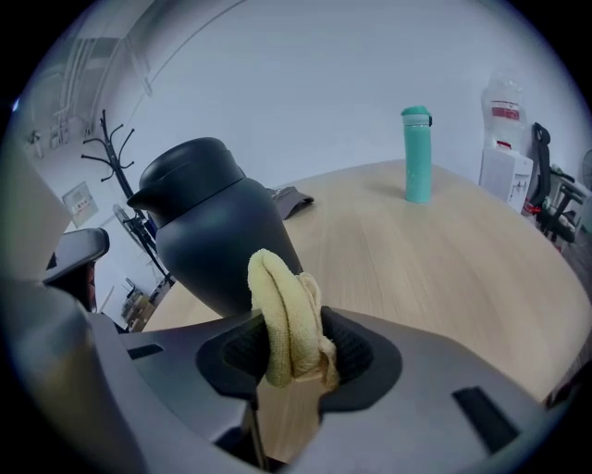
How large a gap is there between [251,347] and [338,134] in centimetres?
96.2

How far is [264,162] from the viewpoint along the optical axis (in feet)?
2.907

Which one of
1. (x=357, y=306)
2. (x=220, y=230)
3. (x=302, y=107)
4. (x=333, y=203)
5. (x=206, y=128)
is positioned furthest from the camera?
(x=206, y=128)

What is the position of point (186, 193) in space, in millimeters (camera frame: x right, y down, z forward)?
(-80, -32, 83)

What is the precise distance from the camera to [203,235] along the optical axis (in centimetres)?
8.9

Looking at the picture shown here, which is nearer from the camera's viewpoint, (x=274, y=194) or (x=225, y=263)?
(x=225, y=263)

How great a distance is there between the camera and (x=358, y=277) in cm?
20.1

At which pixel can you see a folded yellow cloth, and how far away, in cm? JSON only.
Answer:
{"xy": [287, 315], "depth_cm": 9.0}

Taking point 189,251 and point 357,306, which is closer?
point 189,251

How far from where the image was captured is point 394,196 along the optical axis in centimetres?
35.5

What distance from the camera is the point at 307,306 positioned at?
0.303ft

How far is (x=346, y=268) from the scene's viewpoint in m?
0.222

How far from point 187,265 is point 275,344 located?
0.087 meters

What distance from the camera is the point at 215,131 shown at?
2.572 feet

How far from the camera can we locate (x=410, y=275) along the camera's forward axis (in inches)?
6.66

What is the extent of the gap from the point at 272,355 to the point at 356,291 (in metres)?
0.143

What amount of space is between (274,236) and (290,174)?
892 millimetres

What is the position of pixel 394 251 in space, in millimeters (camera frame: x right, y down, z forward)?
(165, 22, 214)
